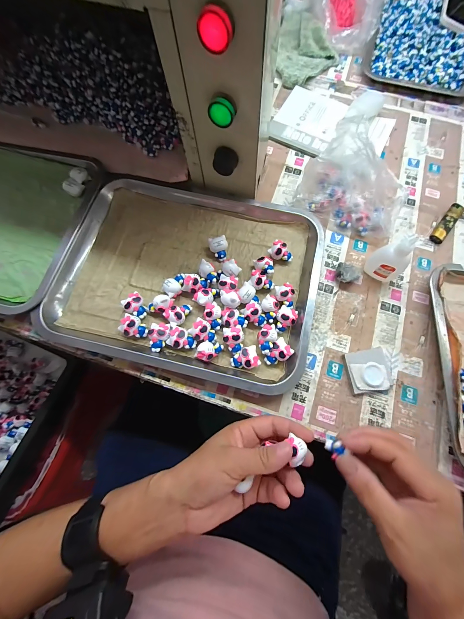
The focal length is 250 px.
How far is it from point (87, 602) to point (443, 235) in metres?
0.560

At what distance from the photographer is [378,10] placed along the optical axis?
17.36 inches

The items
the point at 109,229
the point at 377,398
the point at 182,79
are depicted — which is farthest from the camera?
the point at 109,229

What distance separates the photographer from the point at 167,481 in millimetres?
243

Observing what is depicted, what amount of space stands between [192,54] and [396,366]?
0.411 meters

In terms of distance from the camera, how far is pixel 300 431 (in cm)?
26.1

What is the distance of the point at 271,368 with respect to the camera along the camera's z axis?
1.065ft

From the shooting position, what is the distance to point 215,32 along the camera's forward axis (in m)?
0.193

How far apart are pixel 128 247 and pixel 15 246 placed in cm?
16.3

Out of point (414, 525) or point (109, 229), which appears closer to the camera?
point (414, 525)

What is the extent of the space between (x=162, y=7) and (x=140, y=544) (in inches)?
17.78

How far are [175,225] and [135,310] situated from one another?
14.1 cm

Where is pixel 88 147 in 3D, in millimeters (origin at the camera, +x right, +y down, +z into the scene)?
(-231, -266, 414)

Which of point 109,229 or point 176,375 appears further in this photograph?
point 109,229

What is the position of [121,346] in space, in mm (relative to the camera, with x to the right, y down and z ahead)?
(-135, 44, 329)

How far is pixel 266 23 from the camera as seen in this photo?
0.618 feet

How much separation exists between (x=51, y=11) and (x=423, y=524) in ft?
2.667

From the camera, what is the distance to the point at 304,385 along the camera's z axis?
0.318 meters

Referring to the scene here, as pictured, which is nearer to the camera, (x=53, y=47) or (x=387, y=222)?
(x=387, y=222)

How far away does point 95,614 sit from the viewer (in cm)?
21.1

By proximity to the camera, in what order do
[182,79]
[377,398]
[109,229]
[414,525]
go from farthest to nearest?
[109,229] → [377,398] → [182,79] → [414,525]

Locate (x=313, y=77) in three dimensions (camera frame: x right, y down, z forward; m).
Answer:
(0.159, -0.453, 0.459)

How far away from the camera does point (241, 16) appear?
0.188 m
